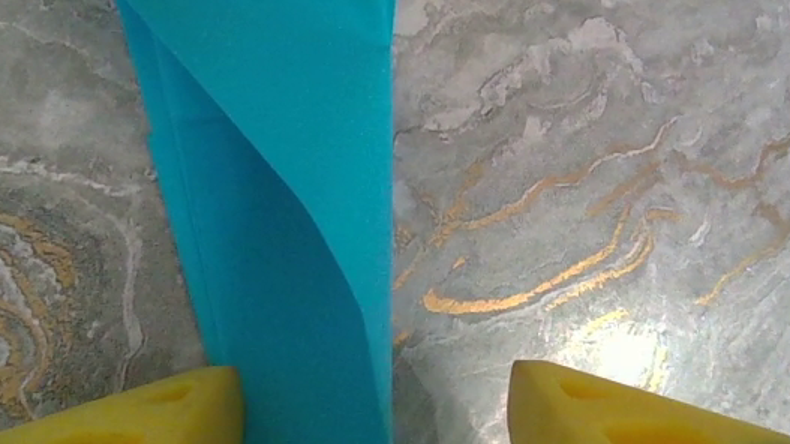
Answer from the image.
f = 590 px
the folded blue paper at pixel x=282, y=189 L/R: left
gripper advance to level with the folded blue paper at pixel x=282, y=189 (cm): 2
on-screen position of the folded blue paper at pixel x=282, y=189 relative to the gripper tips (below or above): above
